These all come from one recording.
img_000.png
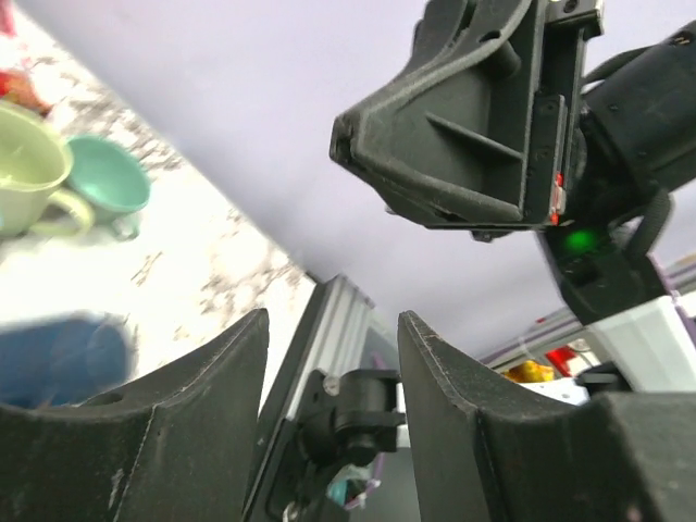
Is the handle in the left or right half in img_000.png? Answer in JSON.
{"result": "left"}
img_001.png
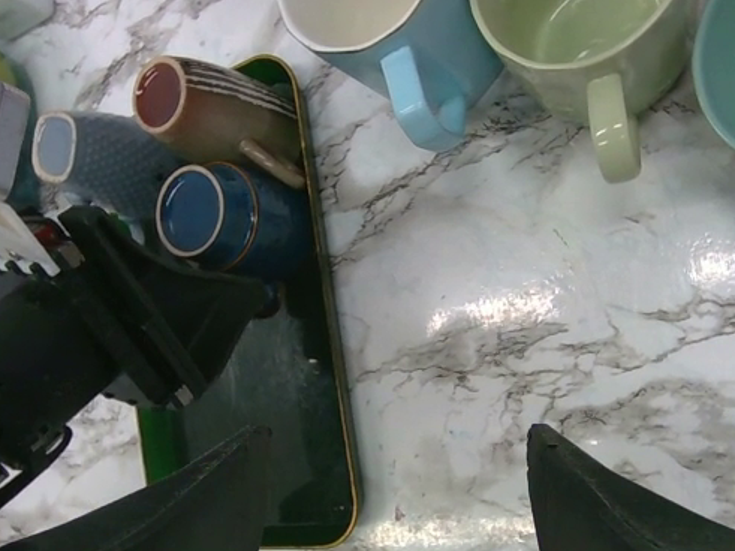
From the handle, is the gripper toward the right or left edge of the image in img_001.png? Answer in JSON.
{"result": "left"}
